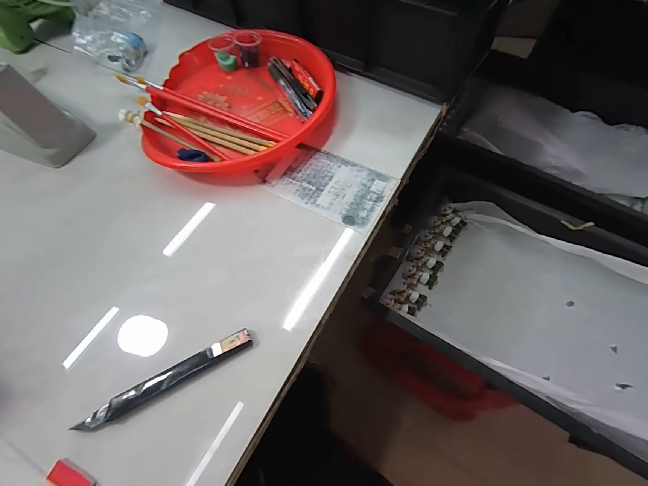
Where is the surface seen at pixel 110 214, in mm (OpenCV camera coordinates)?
(-255, -34, 351)

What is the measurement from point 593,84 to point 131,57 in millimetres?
1106

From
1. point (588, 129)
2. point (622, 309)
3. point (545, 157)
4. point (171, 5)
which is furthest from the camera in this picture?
point (588, 129)

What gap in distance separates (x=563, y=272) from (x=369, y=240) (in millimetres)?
404

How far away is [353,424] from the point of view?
2.703ft

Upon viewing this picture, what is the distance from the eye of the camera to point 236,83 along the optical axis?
41.2 centimetres

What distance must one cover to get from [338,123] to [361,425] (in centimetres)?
80.7

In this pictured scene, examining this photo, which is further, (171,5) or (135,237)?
(171,5)

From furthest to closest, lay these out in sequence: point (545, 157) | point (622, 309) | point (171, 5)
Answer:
1. point (545, 157)
2. point (171, 5)
3. point (622, 309)

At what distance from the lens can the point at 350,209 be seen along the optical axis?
31.1 centimetres

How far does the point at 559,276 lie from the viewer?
0.49 m

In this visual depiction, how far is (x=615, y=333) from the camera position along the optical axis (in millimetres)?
434

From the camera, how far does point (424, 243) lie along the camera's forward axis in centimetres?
54.6

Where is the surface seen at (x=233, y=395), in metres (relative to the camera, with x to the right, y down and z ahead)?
(-0.073, 0.123, 0.236)

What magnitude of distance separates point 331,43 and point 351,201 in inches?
9.86

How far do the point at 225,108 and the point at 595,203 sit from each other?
2.465 feet

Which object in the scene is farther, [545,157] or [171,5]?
[545,157]

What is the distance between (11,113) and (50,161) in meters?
0.06

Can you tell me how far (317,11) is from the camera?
15.20 inches

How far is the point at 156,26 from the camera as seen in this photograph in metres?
0.48

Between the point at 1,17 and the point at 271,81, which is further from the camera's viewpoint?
the point at 1,17

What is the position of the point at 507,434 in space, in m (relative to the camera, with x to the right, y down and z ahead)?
(0.465, 0.484, 0.742)

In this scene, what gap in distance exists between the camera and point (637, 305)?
0.43 meters
